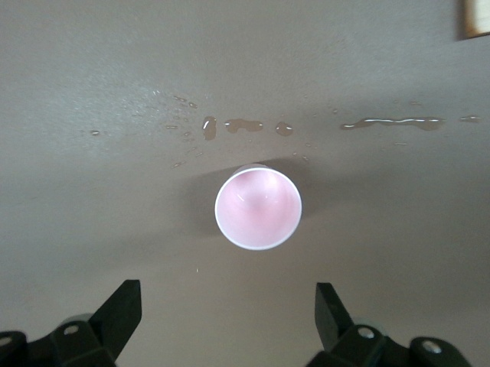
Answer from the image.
Operator: Required end-effector translation to the cup at x=257, y=206? Answer in mm. Spell it out.
Robot: twenty-two millimetres to the right, twenty-two millimetres up, one hundred eighty-eight millimetres forward
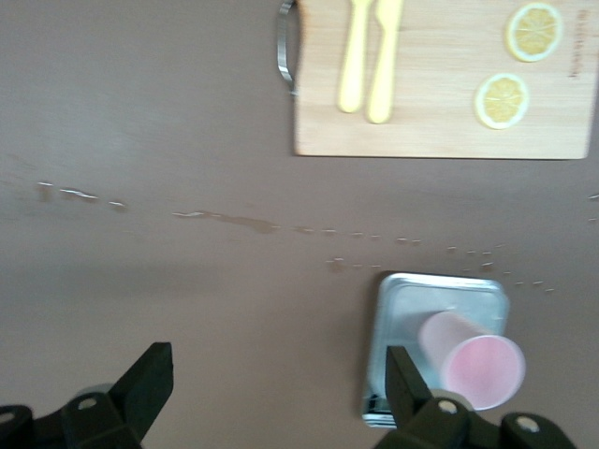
Operator: Required end-effector translation to the cup at x=479, y=365? Answer in mm. Spell it out.
Robot: one hundred seventy-eight millimetres to the right, eighty-three millimetres down, one hundred seventy-one millimetres forward
